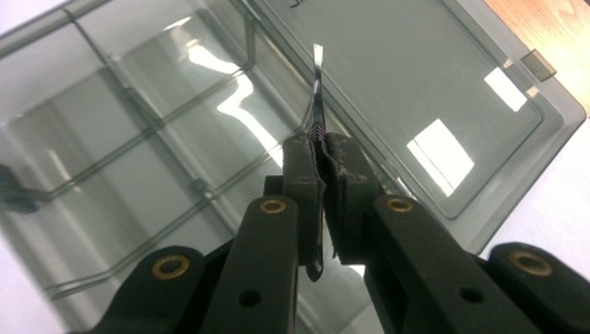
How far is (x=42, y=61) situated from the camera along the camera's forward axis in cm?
16.5

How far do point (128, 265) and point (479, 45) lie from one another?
0.246 meters

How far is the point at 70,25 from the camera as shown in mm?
171

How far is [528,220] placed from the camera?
177 millimetres

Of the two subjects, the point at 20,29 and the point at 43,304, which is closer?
the point at 43,304

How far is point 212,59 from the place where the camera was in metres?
0.175

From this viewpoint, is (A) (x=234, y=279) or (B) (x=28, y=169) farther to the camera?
(B) (x=28, y=169)

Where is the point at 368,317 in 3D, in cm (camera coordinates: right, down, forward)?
(3.8, 7.8, 15.6)

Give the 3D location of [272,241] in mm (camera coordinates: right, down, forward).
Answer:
(-4, 15, 60)

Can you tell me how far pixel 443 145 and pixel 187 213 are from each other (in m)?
0.151

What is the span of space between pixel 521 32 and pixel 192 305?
0.267m

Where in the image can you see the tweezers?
[317,91]

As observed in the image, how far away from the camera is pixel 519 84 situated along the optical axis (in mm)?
194

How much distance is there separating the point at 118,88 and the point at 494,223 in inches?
8.90

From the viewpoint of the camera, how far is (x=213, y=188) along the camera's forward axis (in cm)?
16.0

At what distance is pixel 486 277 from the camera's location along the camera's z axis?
0.164 feet

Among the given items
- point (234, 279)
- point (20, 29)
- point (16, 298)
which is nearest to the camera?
point (234, 279)

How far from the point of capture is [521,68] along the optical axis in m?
0.195
